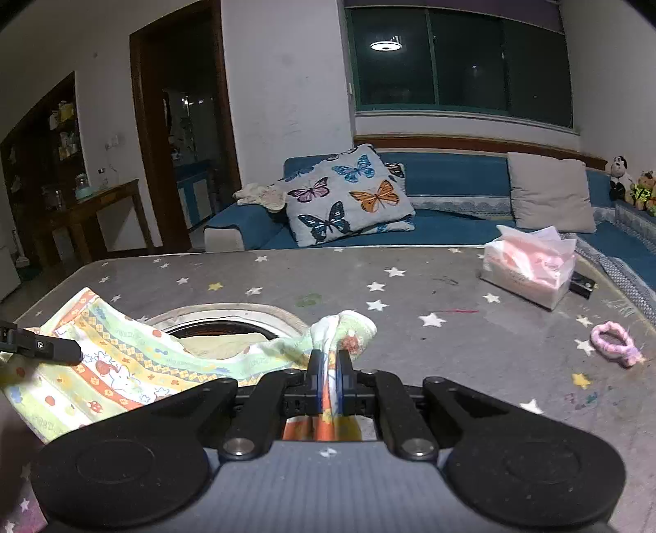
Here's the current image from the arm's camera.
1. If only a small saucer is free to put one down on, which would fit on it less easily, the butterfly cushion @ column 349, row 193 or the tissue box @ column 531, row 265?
The butterfly cushion
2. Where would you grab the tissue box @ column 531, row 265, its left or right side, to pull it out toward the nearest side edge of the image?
Right
